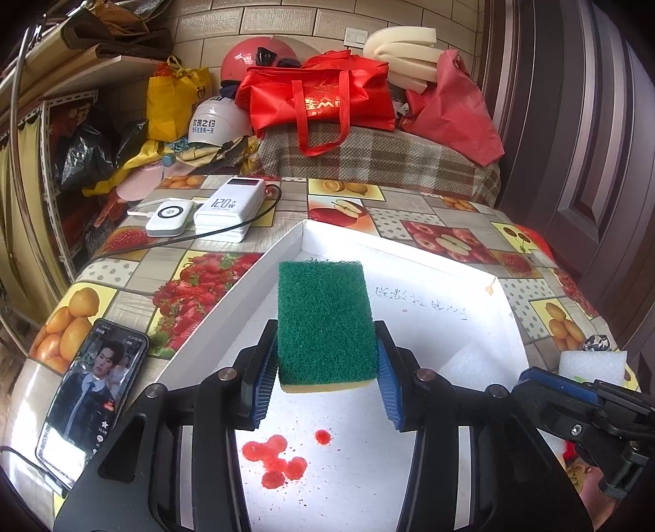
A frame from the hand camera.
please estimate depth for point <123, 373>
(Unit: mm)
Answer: 134 mm
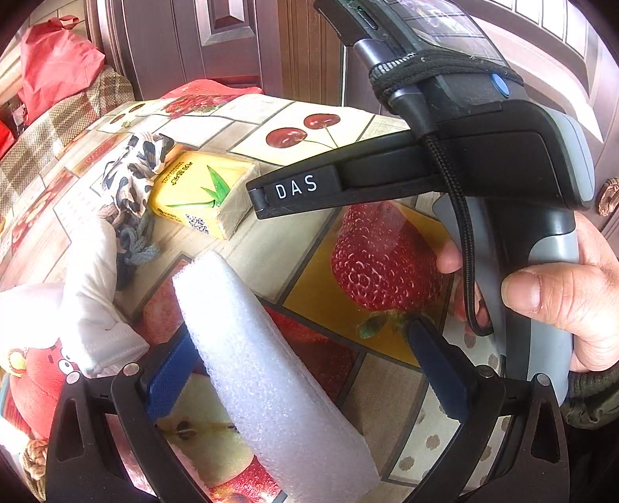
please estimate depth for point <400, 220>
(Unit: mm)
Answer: 154 mm
